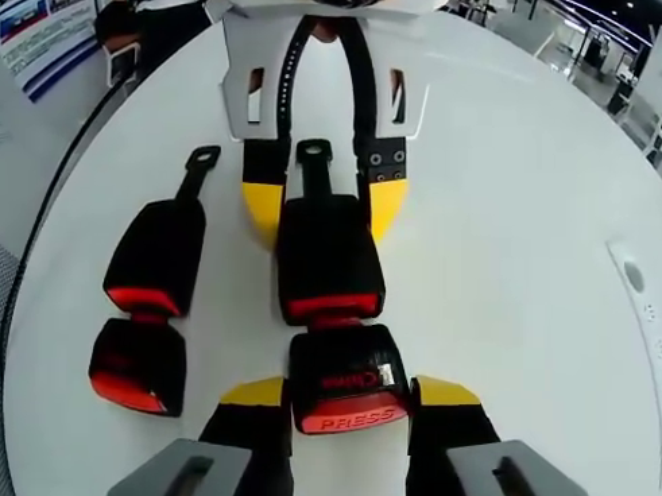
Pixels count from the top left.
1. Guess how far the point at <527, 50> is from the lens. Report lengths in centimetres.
69 centimetres.
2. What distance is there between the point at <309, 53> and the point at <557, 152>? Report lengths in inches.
16 inches.
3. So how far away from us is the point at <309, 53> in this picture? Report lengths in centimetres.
38 centimetres.
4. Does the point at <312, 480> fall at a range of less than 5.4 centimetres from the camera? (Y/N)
N.
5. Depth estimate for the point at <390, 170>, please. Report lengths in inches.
6 inches.
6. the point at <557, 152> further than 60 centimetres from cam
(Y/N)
N.
